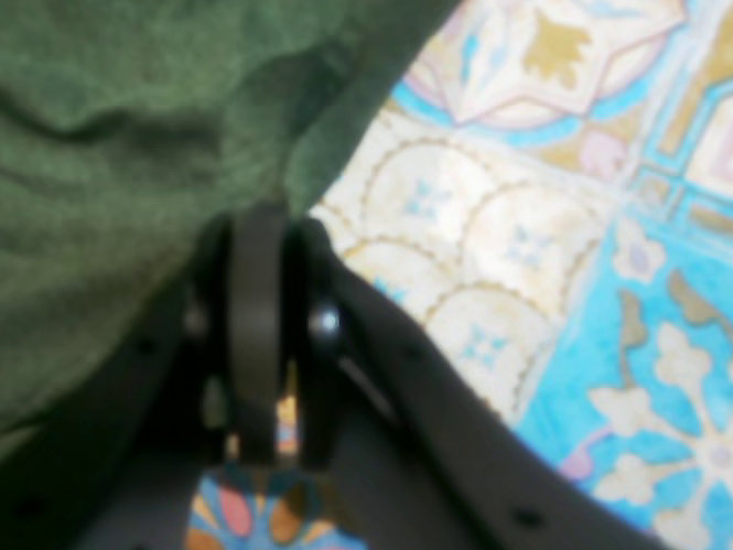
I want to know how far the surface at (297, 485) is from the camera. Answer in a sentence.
Along the camera's viewing axis, the surface at (297, 485) is 171 millimetres out.
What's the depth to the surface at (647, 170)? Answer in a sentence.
The range from the camera to the surface at (647, 170) is 166 millimetres.
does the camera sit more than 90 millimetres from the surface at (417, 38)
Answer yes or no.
yes
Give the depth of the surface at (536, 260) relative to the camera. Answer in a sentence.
The surface at (536, 260) has a depth from the camera of 168 millimetres.
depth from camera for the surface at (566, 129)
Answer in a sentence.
As far as I can tell, the surface at (566, 129) is 168 millimetres from the camera.
